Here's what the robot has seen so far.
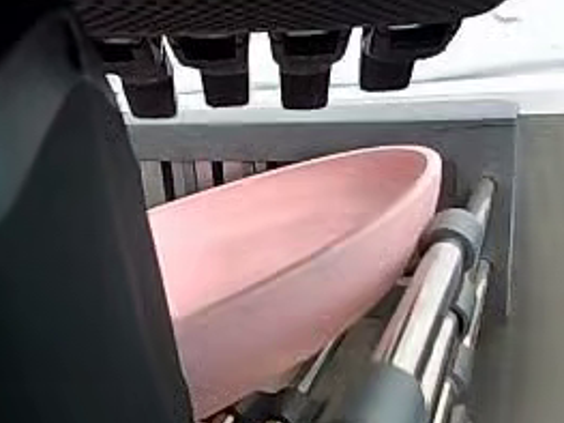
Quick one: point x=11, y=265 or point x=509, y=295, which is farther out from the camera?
Point x=509, y=295.
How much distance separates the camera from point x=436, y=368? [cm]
11.1 cm.
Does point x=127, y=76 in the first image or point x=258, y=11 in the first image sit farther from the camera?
Point x=127, y=76 in the first image.
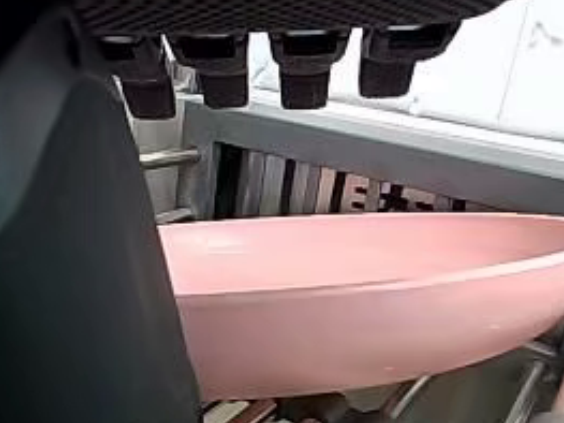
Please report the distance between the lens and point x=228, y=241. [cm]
31.3 cm.
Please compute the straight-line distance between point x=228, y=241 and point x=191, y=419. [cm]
23.4 cm.
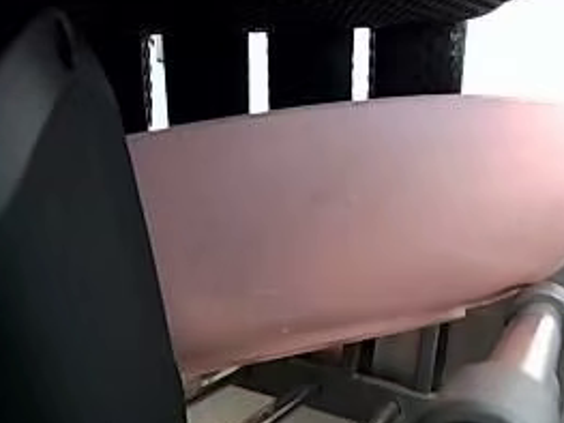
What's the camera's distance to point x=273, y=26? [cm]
10.1 cm.
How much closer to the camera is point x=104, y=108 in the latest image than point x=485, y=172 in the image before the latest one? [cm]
19.9 cm.
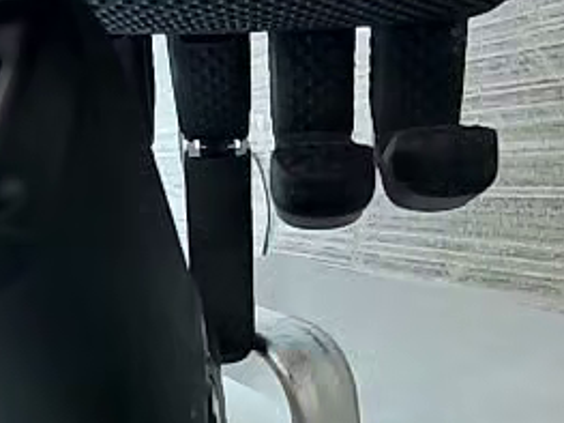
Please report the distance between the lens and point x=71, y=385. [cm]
6.3 cm.
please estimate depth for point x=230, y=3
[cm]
8.1 cm.
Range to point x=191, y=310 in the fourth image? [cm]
8.1 cm.
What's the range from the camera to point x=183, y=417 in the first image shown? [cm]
7.3 cm.
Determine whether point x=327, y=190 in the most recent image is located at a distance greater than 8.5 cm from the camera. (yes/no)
Yes.
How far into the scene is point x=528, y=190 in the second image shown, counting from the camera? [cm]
25.1 cm.
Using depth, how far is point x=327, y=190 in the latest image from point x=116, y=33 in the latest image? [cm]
5.8 cm.
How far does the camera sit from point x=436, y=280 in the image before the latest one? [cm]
9.7 cm.
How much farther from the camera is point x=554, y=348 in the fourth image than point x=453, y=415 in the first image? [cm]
5.1 cm.
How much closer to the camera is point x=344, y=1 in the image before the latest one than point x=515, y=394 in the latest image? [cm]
8.6 cm.
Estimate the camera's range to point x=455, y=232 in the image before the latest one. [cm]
9.5 cm.
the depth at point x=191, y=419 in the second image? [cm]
8.0 cm.
